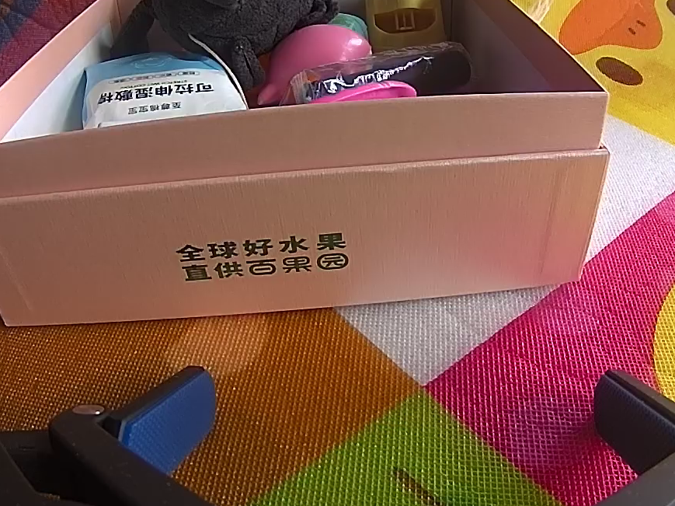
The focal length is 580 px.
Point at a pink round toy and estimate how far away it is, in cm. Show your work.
Position in the image: (326, 51)
Edges: (263, 82), (353, 31)
Span in pixels = √((353 − 263)² + (82 − 31)²) = 103 px
Physical span ≈ 4.6 cm
Distance = focal length × physical span ÷ span in pixels = 580 × 4.6 ÷ 103 = 25.9 cm
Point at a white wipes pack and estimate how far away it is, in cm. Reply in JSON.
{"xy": [154, 92], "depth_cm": 21.1}
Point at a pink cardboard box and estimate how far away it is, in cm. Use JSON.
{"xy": [270, 242], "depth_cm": 16.1}
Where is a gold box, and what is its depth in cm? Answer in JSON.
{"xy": [401, 13], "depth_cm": 27.6}
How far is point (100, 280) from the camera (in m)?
0.165
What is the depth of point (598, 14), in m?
0.349
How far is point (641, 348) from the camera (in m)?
0.169
